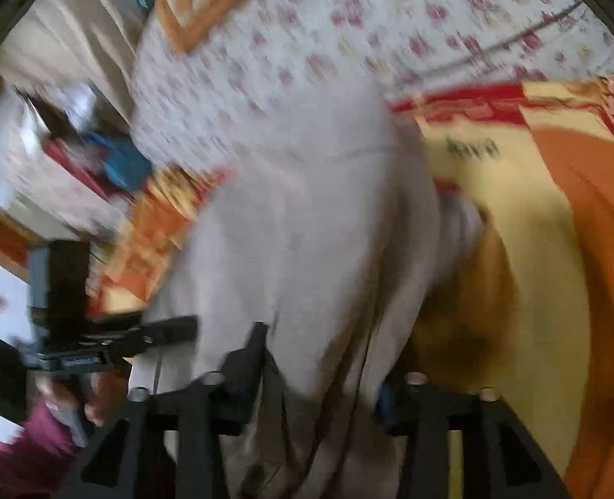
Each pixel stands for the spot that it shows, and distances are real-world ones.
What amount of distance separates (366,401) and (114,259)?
2.514ft

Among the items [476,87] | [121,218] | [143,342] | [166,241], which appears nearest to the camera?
[143,342]

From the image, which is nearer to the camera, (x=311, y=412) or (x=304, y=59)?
(x=311, y=412)

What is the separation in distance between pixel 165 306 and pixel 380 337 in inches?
7.19

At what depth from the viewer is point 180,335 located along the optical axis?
0.17 meters

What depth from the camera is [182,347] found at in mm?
165

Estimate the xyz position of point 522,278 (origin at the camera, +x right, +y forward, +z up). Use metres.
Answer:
(0.122, 0.108, -0.014)

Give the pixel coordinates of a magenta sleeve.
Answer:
(14,457)

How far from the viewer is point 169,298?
0.20m

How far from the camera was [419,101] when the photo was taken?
26.0 centimetres

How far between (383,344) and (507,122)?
245mm

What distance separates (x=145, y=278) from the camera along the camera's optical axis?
0.54 meters

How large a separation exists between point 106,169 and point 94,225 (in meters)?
0.70

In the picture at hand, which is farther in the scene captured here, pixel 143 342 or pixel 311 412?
pixel 143 342

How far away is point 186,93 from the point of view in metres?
0.51

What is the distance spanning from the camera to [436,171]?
0.19 m

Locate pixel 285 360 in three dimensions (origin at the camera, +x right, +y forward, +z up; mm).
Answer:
(-9, 94, -43)

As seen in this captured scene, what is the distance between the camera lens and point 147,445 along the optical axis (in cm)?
4.7
